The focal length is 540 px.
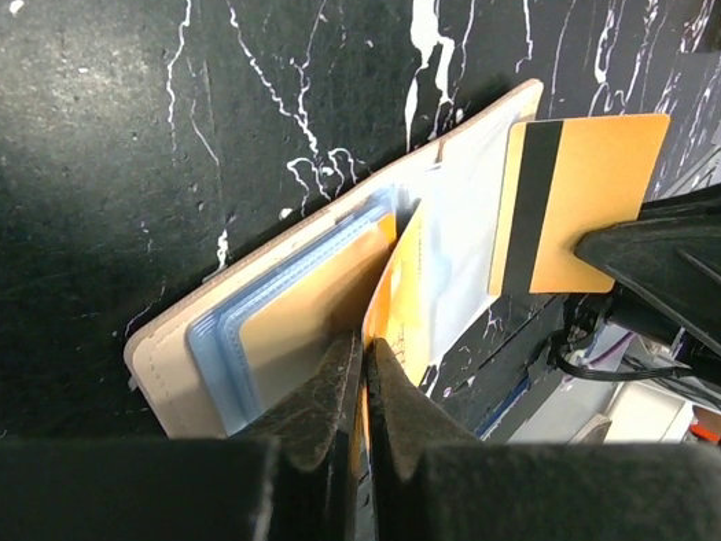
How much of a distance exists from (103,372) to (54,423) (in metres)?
0.013

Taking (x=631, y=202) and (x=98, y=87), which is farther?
(x=631, y=202)

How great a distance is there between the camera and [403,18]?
13.2 cm

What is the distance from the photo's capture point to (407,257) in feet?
0.533

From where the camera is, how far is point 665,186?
0.464 metres

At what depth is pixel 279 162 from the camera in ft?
0.396

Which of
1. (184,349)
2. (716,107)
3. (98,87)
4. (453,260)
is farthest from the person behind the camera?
(716,107)

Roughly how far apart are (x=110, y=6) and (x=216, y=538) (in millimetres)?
82

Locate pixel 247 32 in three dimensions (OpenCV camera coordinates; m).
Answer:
(-0.021, -0.045, 0.102)

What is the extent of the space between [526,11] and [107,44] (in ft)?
0.451

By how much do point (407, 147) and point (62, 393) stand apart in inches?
4.14

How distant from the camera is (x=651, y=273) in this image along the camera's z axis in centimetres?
21.1

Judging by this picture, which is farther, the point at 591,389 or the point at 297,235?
the point at 591,389

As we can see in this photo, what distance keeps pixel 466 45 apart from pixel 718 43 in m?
0.360

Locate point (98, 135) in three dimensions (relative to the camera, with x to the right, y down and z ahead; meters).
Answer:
(-0.043, -0.022, 0.089)

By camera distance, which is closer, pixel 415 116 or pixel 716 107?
pixel 415 116

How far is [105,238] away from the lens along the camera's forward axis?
0.317 feet

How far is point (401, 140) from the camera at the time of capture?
151mm

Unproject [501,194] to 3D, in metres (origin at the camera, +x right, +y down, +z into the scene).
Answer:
(0.054, -0.029, 0.203)

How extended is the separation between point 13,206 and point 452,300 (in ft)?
0.513

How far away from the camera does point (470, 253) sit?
0.670 ft

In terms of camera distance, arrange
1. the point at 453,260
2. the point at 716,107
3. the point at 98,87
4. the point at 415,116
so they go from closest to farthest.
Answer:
the point at 98,87 → the point at 415,116 → the point at 453,260 → the point at 716,107

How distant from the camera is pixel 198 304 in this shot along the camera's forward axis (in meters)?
0.113
